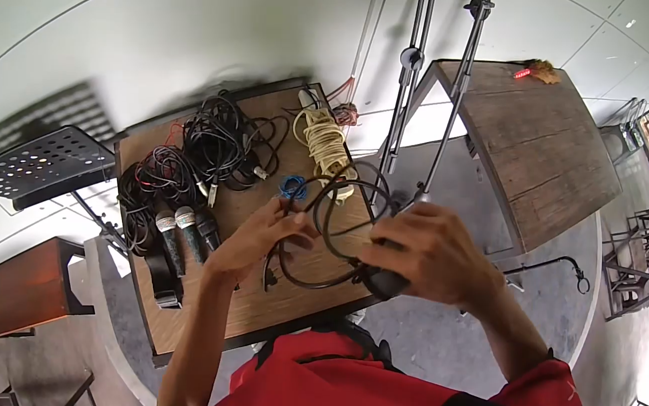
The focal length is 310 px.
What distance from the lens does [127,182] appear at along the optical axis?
674 mm

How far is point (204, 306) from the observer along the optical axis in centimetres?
32.2

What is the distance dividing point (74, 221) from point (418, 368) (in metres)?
1.911

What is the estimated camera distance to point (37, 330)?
3.931 ft

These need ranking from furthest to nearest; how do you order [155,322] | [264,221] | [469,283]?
[155,322] → [264,221] → [469,283]

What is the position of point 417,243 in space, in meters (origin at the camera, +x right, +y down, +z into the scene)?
(0.081, 0.034, 0.256)

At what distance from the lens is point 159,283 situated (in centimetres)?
61.0

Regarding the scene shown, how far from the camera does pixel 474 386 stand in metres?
1.398

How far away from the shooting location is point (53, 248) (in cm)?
101.3

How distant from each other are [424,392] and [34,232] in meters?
1.680

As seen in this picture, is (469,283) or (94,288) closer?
(469,283)

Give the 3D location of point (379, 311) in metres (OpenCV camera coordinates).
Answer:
(0.268, 0.512, 1.384)

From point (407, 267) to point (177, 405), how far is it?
31.3 cm

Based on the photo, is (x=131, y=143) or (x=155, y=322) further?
(x=131, y=143)

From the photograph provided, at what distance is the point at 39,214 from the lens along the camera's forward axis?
0.833 metres

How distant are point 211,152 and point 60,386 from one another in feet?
6.164

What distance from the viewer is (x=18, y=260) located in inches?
35.67

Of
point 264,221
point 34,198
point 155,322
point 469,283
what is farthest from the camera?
point 34,198

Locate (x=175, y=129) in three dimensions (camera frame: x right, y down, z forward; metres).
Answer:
(-0.377, -0.200, 0.711)

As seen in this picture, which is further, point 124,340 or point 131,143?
point 124,340

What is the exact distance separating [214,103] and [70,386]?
1860 millimetres

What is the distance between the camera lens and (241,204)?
70.7 centimetres

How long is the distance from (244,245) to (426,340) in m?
1.333
